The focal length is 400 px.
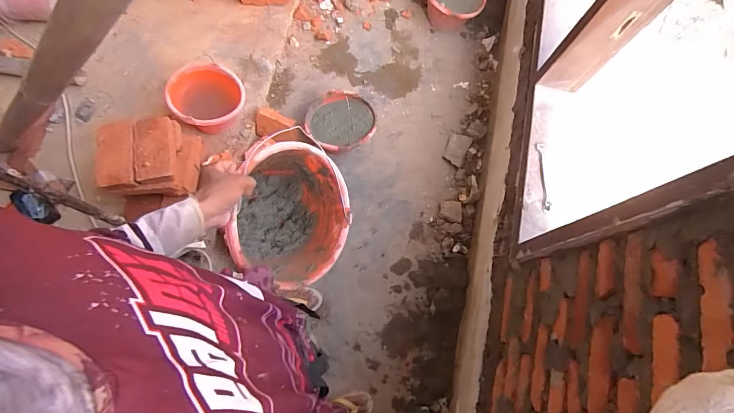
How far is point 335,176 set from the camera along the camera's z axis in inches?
29.70

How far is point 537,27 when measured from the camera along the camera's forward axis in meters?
1.40

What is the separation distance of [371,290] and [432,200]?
432mm

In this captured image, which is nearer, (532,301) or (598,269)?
(598,269)

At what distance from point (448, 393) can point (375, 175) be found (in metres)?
0.85

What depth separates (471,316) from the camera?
1.34 meters

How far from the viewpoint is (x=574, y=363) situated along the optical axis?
0.73 m

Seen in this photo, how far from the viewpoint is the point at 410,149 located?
166.8 centimetres

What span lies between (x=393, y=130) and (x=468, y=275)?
26.40 inches

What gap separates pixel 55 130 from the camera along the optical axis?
1543mm

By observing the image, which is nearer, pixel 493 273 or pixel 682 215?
pixel 682 215

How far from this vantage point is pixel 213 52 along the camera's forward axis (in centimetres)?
165.3

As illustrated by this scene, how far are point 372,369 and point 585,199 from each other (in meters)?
0.94

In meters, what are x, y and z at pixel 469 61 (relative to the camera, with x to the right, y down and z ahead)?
(0.466, -0.659, 1.811)

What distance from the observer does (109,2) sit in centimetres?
46.5

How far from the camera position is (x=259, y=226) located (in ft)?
2.56

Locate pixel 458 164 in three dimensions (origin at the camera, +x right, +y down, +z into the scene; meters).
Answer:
(0.377, -0.171, 1.636)

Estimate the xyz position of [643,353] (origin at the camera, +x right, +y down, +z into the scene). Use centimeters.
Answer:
(40.2, 21.4, 57.9)

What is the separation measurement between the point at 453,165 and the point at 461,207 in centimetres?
18.2

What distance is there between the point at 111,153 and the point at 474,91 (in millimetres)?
1407

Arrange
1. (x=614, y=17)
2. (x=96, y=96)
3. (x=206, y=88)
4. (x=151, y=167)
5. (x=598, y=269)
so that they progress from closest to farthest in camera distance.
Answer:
1. (x=598, y=269)
2. (x=614, y=17)
3. (x=151, y=167)
4. (x=206, y=88)
5. (x=96, y=96)

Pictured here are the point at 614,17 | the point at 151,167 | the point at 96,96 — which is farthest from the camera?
the point at 96,96

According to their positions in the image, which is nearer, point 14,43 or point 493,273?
point 493,273
